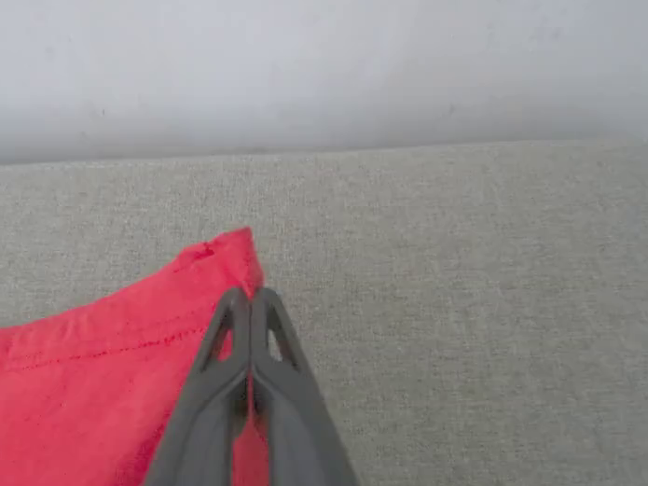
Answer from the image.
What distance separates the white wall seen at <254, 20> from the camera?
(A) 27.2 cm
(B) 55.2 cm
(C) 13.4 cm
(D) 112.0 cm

A

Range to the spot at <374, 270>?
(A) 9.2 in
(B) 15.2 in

A

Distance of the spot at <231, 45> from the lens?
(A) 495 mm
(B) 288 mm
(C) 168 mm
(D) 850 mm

B

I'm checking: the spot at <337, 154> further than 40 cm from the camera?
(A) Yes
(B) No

B

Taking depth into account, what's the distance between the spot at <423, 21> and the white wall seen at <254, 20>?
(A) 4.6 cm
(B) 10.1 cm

B

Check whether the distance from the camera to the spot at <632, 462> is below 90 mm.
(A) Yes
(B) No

B

